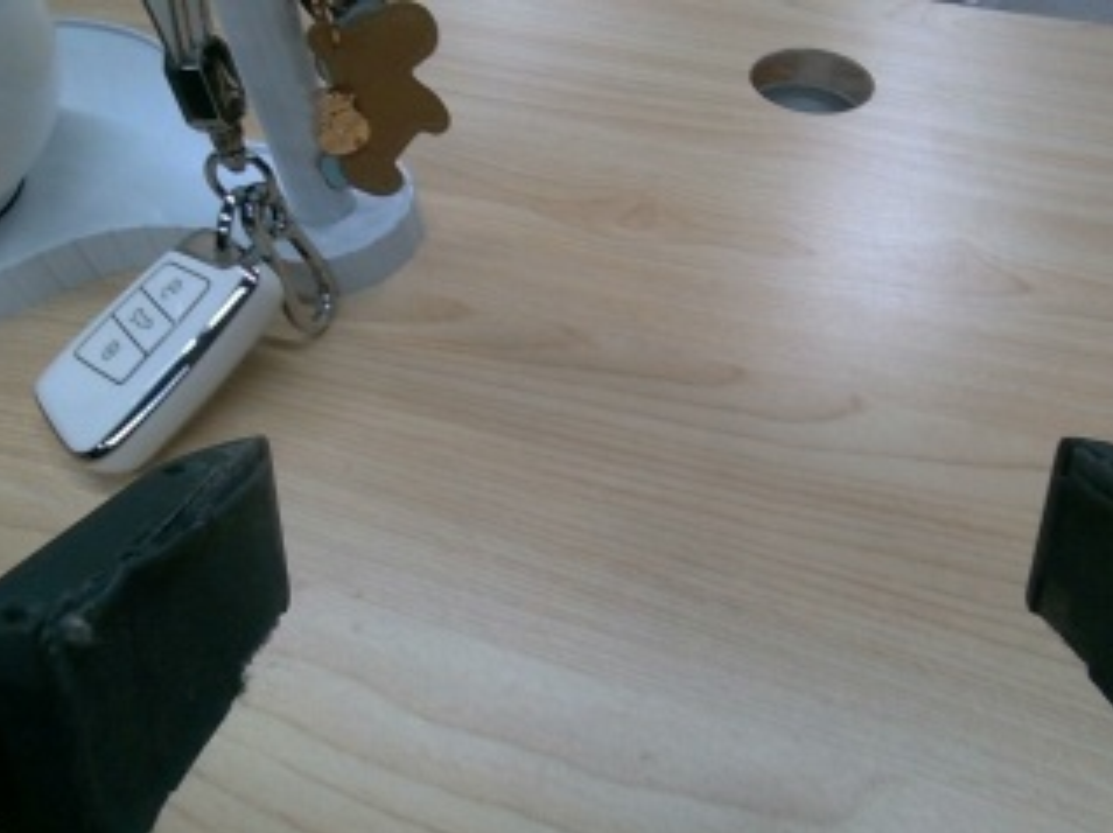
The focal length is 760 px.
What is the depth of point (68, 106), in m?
0.27
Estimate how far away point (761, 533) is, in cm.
18.5
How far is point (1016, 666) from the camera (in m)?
0.17
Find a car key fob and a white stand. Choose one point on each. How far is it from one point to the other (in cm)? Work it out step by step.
Car key fob: at (155, 355), depth ≈ 18.6 cm
White stand: at (113, 201), depth ≈ 24.2 cm
Gap across the image ≈ 7.1 cm
Depth gap = 24.2 - 18.6 = 5.6 cm
Distance = √(gap across the image² + depth gap²) = √(7.1² + 5.6²) = 9.0 cm
